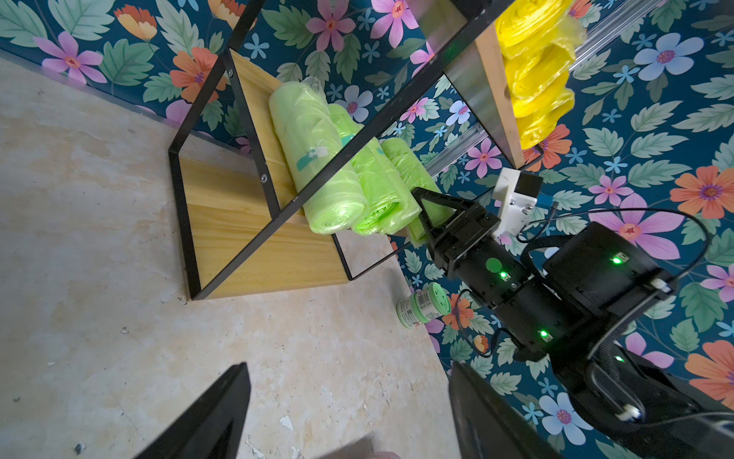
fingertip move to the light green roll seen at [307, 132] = Left: 4.1 cm / up: 5.9 cm / forward: 16.9 cm
